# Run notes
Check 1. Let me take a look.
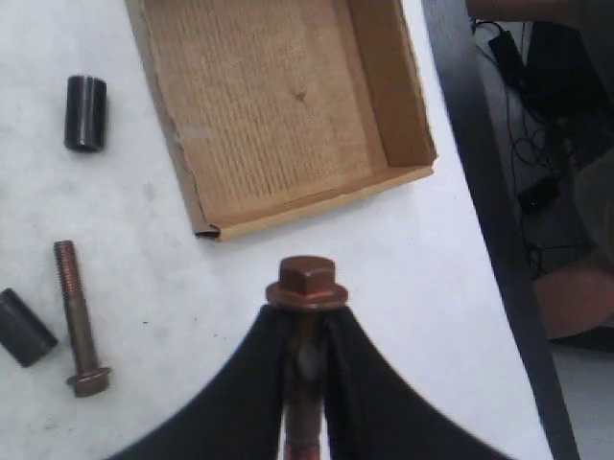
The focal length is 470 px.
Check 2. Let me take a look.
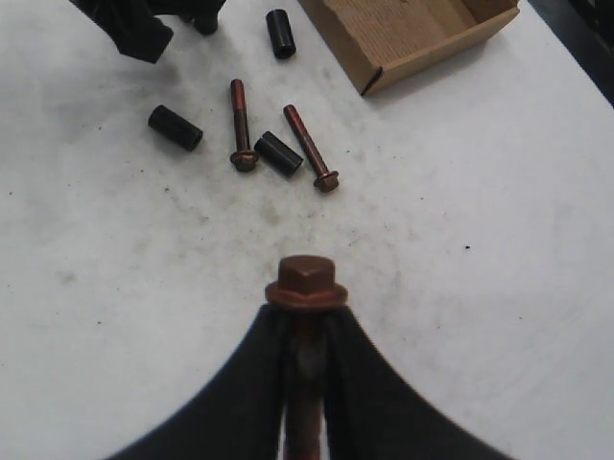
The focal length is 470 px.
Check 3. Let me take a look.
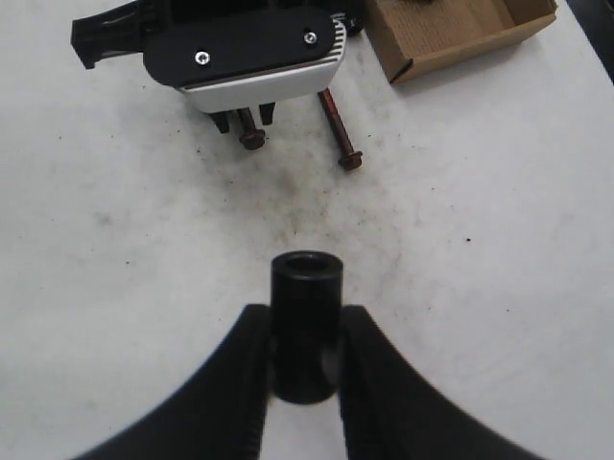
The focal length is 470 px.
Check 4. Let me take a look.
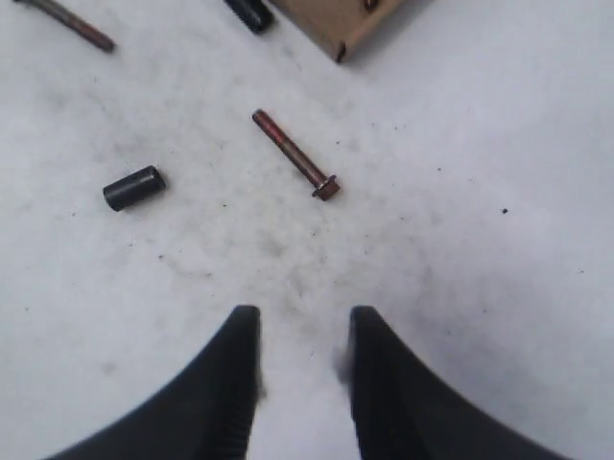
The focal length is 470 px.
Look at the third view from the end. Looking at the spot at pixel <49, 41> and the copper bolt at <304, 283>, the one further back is the spot at pixel <49, 41>.
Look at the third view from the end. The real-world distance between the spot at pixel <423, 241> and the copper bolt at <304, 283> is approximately 262 mm.
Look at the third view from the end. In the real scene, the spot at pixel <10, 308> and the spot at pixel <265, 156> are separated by 184 mm, point to point.
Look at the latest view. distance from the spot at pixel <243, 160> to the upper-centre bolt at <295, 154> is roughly 36 mm
